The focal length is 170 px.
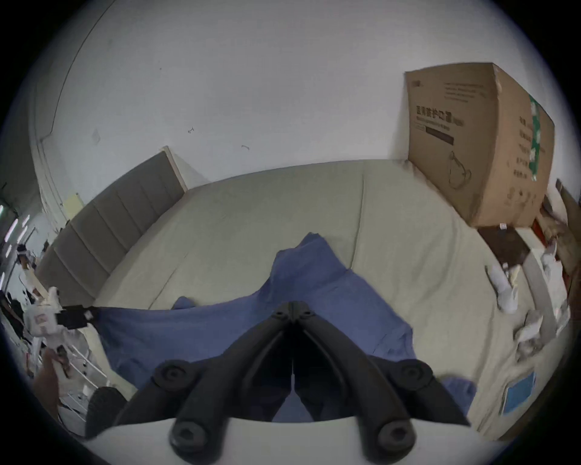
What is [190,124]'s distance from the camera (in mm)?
817

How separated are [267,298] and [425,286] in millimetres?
326

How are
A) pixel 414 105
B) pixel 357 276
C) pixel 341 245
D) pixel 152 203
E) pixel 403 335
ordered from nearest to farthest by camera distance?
pixel 403 335, pixel 357 276, pixel 341 245, pixel 414 105, pixel 152 203

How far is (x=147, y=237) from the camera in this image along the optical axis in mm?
704

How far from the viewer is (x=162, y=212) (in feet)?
2.973

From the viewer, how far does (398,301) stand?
26.4 centimetres

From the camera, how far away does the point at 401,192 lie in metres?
0.524

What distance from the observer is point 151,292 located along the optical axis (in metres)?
0.400

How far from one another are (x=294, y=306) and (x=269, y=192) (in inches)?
25.70

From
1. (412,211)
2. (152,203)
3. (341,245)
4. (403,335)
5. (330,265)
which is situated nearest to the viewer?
(403,335)

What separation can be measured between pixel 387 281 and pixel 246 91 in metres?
1.013

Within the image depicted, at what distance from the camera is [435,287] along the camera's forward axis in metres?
0.256

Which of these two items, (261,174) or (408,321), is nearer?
(408,321)

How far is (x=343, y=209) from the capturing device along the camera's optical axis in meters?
0.514

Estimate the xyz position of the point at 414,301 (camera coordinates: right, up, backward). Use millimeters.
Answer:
(235, -130, -253)

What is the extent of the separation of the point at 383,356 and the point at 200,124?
126.1 centimetres

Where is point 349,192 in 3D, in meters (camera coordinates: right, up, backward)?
(0.214, 0.145, -0.583)

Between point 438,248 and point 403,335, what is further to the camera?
point 438,248

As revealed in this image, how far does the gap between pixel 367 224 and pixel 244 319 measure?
384 millimetres

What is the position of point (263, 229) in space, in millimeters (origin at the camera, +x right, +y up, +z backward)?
(-83, 11, -519)

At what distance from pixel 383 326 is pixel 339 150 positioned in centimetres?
86.1

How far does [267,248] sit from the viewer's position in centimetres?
45.2

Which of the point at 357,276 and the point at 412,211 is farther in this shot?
the point at 412,211
